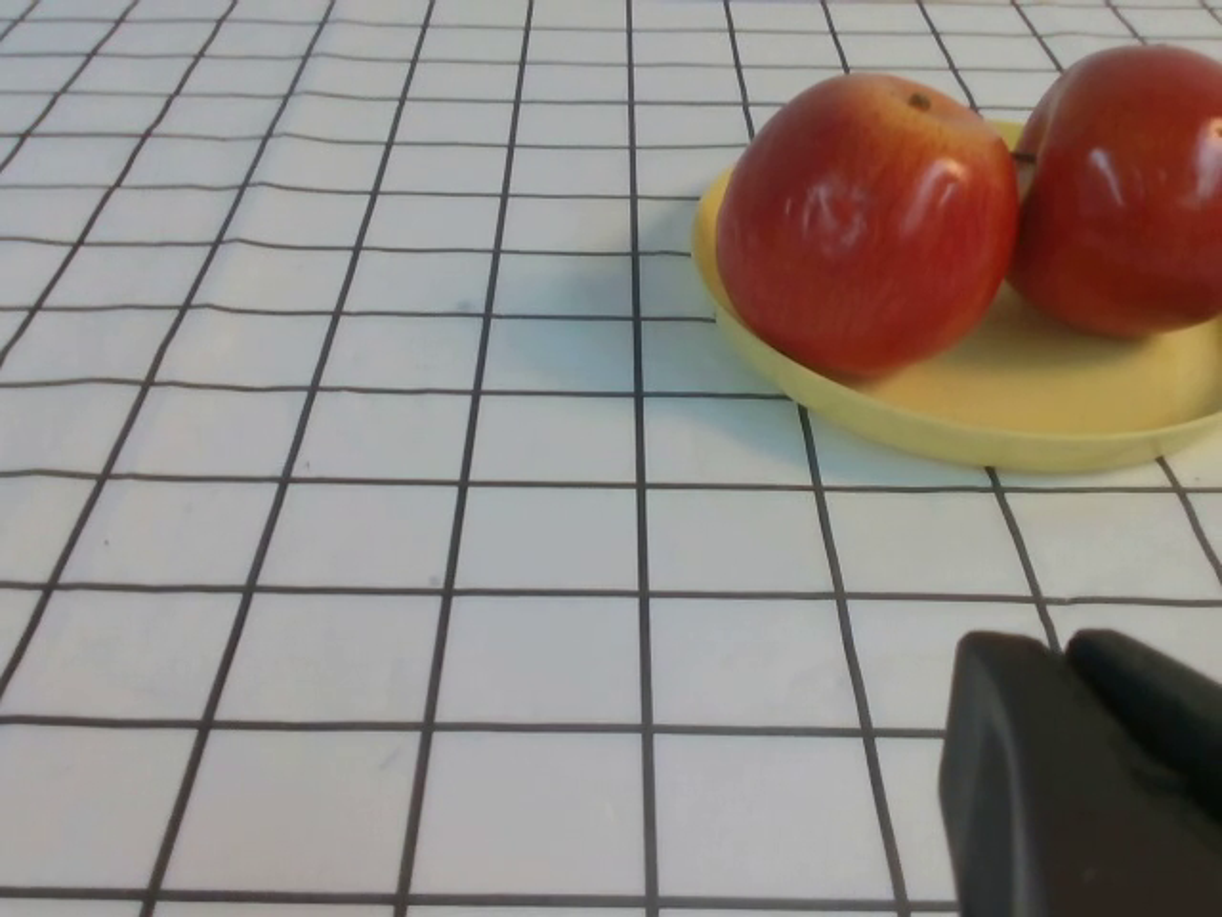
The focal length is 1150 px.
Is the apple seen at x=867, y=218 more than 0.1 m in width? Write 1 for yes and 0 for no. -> 0
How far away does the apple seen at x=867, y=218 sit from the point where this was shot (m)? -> 0.295 m
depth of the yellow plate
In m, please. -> 0.339 m
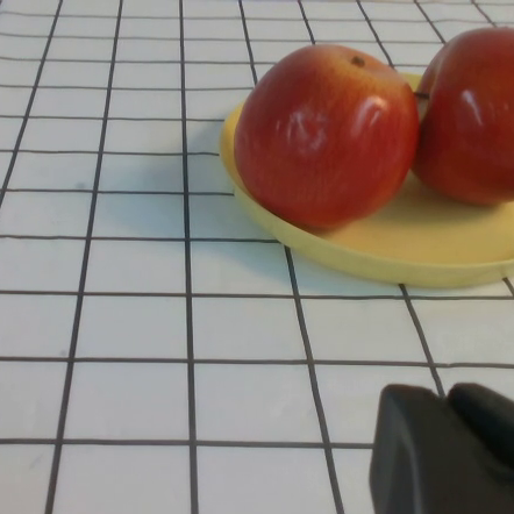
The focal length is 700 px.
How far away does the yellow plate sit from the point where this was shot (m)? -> 0.341 m
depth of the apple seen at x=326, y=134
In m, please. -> 0.295 m
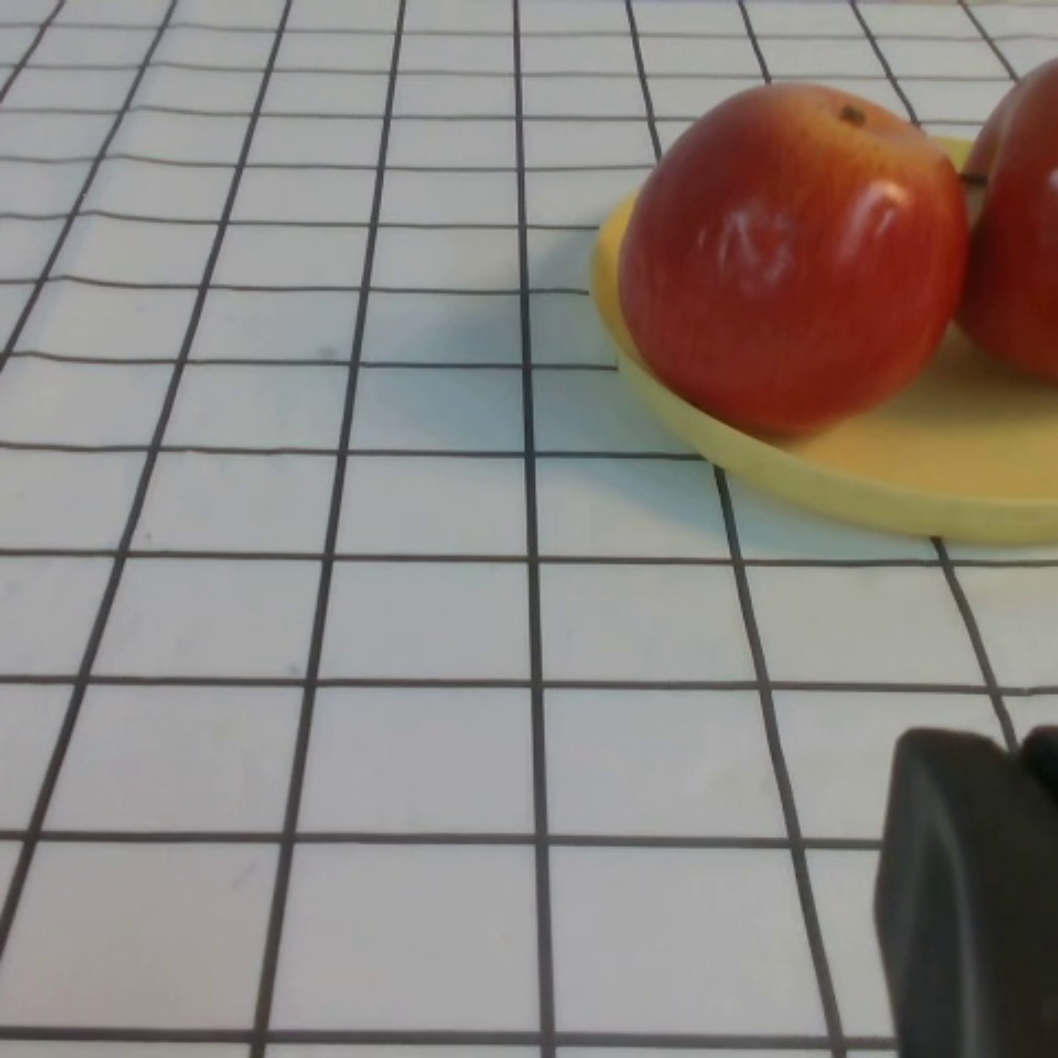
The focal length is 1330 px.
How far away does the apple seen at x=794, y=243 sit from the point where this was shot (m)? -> 0.294 m
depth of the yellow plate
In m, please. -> 0.339 m
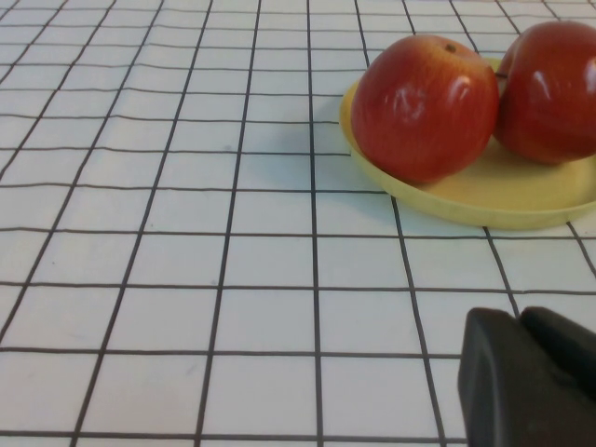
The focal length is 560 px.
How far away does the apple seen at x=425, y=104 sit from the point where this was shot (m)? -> 0.294 m
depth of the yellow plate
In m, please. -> 0.340 m
